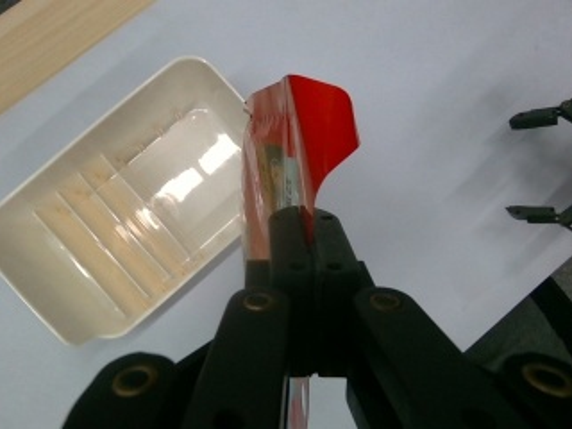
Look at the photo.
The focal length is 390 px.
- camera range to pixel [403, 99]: 0.43 metres
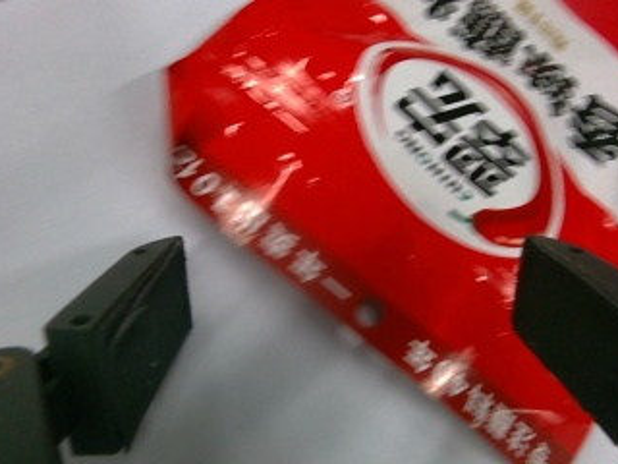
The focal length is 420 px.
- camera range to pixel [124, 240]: 0.10 metres
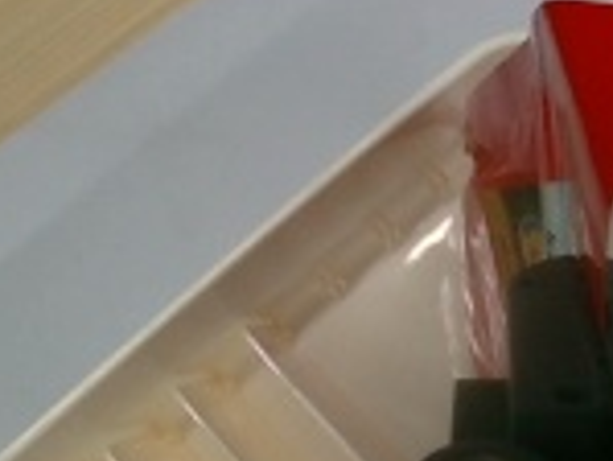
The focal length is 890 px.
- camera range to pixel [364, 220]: 0.29 metres
